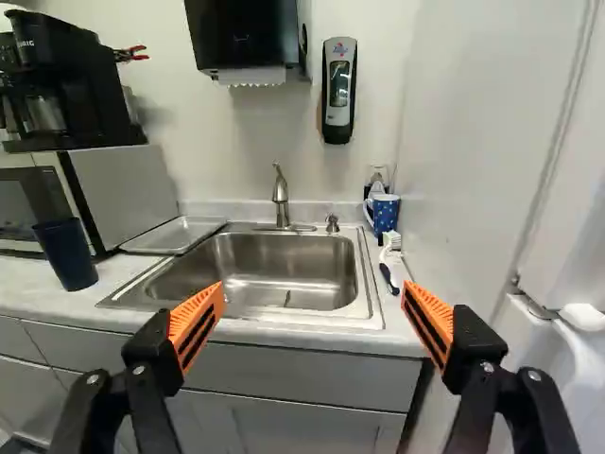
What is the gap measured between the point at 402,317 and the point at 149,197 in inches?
36.28

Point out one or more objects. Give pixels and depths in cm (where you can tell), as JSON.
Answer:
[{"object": "dark blue cup", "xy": [66, 254], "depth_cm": 51.7}, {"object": "blue patterned mug", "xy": [385, 214], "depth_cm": 73.8}, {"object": "coffee maker", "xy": [66, 81], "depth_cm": 61.3}, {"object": "faucet", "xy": [281, 197], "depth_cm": 65.0}, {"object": "metal sink", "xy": [273, 270], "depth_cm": 90.3}, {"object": "shallow clear tray", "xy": [175, 235]}]

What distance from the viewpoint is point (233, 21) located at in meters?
0.562

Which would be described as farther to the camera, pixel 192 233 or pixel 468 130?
pixel 192 233

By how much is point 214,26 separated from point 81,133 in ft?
1.629

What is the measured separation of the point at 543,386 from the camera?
0.308ft

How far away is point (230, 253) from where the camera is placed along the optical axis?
90.0cm

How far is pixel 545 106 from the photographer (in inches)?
7.90

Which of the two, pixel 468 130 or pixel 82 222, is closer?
pixel 468 130

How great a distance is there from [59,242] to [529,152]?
846 millimetres

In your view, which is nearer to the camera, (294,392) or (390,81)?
(294,392)

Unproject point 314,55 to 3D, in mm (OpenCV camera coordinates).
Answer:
(9, -612, 747)

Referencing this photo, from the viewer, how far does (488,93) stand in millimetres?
291

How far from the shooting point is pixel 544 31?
0.197m

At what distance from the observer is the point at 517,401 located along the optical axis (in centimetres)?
10.1

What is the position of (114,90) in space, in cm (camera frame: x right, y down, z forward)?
(-62.4, -47.0, 69.7)

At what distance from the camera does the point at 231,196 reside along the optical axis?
994 millimetres

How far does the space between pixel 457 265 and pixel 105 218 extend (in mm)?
916
